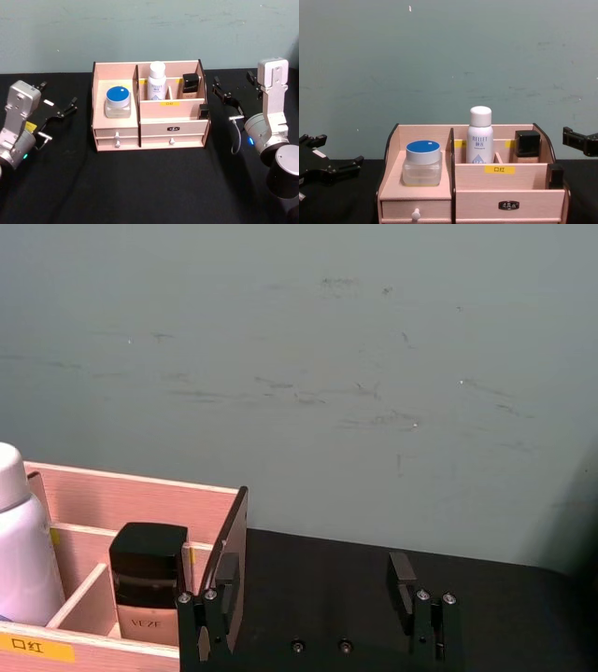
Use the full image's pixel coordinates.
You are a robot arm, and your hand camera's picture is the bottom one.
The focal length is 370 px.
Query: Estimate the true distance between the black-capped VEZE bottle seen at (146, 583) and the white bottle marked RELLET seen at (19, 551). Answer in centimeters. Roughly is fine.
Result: 7
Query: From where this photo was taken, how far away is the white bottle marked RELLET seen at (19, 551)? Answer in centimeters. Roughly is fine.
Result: 19
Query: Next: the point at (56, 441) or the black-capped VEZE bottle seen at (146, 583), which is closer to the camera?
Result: black-capped VEZE bottle seen at (146, 583)
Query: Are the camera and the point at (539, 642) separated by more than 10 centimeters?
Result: yes
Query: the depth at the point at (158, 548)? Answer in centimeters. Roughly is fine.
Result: 20
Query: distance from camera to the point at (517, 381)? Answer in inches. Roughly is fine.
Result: 14
